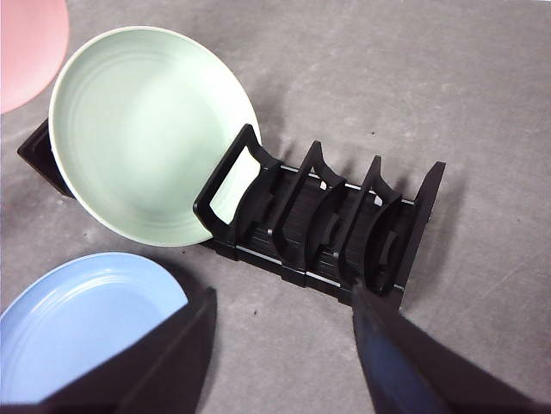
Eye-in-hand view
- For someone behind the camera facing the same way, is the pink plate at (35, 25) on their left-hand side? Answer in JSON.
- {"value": "yes"}
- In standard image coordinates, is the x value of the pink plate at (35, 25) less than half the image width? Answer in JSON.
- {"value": "yes"}
